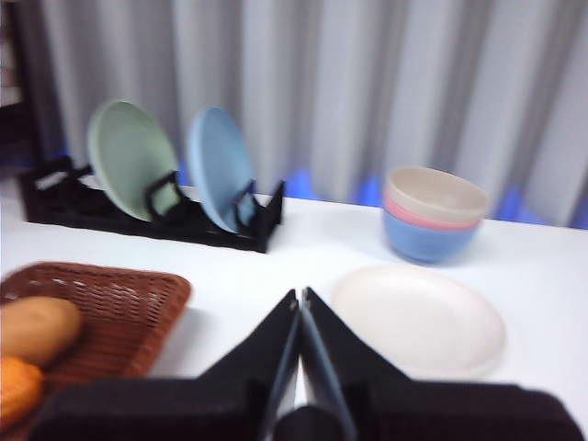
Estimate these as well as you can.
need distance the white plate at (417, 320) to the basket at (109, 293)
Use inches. 13.9
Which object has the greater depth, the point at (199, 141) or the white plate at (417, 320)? point at (199, 141)
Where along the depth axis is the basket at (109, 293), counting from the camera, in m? 0.450
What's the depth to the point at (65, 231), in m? 0.658
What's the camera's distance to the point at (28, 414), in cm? 33.9
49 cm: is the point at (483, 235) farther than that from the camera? Yes
